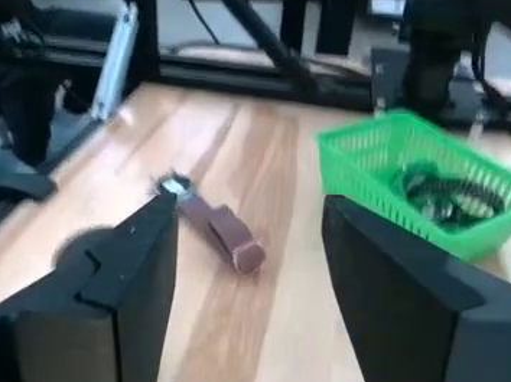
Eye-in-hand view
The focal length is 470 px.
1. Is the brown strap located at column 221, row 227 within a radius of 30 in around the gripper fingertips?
yep
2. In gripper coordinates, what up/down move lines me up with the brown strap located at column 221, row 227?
down by 5.5 in
